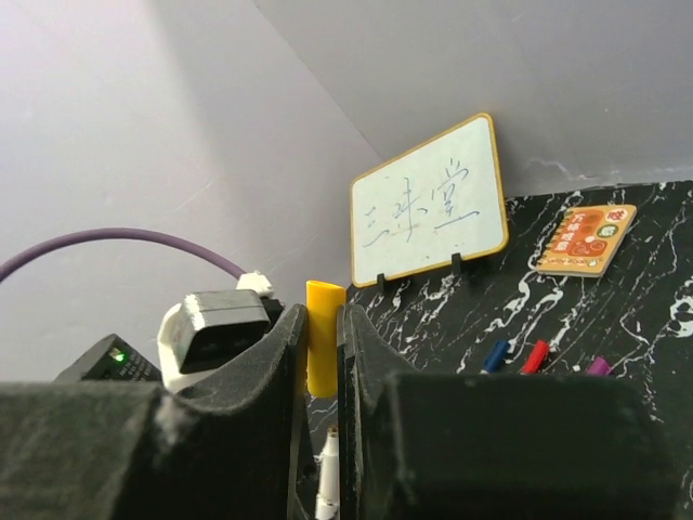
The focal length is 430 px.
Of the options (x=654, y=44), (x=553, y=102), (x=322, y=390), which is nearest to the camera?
(x=322, y=390)

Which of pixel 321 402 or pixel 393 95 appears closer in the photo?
pixel 321 402

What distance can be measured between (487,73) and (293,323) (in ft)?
1.833

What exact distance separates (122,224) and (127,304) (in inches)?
5.18

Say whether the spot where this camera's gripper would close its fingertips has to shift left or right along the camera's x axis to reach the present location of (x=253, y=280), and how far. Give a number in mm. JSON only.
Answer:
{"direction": "left", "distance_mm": 48}

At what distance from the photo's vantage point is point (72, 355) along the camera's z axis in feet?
2.191

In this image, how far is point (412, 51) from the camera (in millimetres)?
622

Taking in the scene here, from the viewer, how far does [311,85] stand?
0.814 meters

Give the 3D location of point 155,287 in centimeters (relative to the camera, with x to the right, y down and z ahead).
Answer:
(-32.4, 4.0, 71.6)

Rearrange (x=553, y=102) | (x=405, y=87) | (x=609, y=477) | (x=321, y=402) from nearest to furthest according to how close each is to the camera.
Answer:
(x=609, y=477)
(x=553, y=102)
(x=321, y=402)
(x=405, y=87)

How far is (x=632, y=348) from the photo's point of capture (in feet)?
1.209

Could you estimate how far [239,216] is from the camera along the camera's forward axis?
0.770 metres

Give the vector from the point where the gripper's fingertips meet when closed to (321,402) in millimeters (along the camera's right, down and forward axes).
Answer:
(-30, 186, 476)

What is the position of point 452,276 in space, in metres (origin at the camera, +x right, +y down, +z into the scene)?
(0.155, 0.019, 0.629)

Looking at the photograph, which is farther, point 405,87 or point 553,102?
point 405,87

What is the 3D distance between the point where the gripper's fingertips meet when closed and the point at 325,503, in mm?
85

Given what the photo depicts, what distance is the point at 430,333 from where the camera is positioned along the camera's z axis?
570 millimetres

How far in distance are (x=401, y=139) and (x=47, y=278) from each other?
634 mm

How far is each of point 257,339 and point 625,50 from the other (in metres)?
0.465

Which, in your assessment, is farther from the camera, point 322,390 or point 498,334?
point 498,334

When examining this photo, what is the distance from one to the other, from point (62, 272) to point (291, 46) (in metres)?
0.557

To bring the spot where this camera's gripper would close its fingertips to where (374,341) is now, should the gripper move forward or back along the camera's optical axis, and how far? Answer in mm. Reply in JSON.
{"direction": "back", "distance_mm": 46}

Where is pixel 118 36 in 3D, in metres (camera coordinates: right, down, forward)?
(-0.363, -0.361, 0.668)

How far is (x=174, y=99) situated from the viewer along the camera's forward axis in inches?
27.96

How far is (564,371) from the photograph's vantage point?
397 mm

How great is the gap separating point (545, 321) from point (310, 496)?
1.118 feet

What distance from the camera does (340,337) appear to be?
4.78 inches
